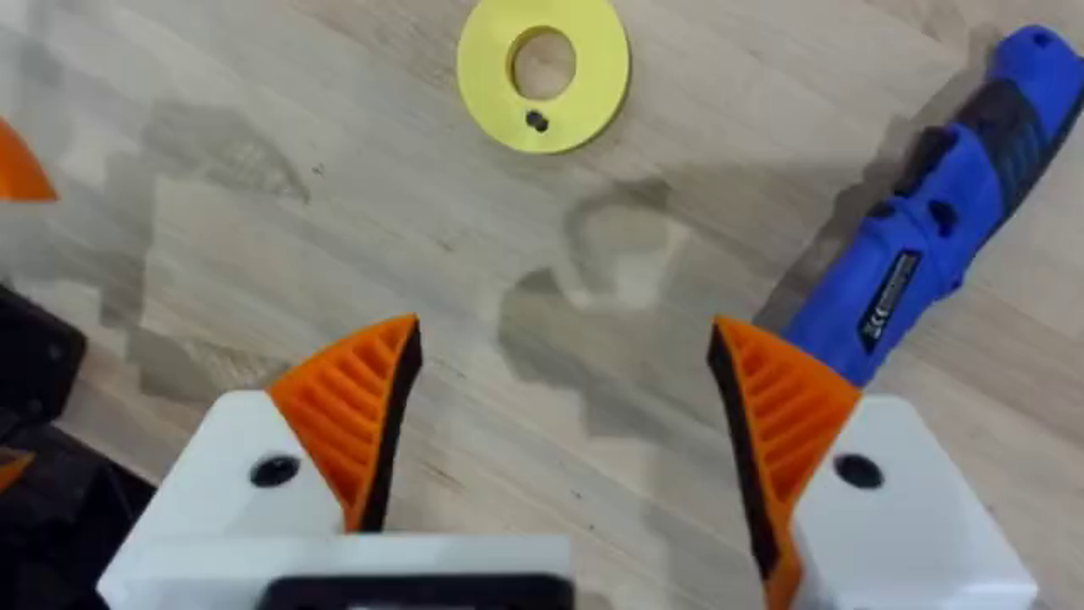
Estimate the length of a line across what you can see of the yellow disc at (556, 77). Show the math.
Actual size ≈ 8.8 cm
Edge pixels: (458, 77), (627, 77)
Size in pixels = 627 − 458 = 169 px
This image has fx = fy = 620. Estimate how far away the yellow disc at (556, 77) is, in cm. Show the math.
Distance = focal length × actual size ÷ size in pixels = 620 × 8.8 ÷ 169 = 32.3 cm
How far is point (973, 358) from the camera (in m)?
0.329
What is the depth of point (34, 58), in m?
0.368
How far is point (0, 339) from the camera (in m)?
0.394
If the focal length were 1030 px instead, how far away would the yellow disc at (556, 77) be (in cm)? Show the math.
Distance = focal length × actual size ÷ size in pixels = 1030 × 8.8 ÷ 169 = 53.6 cm
